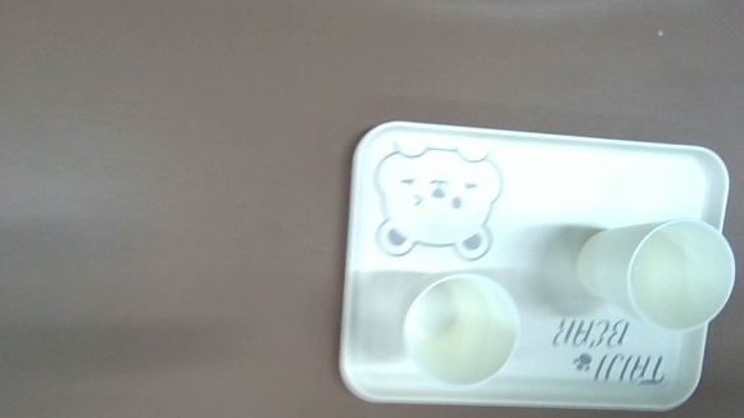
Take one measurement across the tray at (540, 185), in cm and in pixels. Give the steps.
True size ≈ 22.4 cm
Edge pixels: (530, 405), (550, 135)
Apparent size = √((550 − 530)² + (405 − 135)²) = 271 px
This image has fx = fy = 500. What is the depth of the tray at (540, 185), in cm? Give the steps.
Distance = focal length × true size ÷ apparent size = 500 × 22.4 ÷ 271 = 41.3 cm
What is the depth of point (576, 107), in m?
0.40
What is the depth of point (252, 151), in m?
0.39
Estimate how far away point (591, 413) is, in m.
0.43
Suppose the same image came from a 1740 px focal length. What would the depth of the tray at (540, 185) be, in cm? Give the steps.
Distance = focal length × true size ÷ apparent size = 1740 × 22.4 ÷ 271 = 143.8 cm
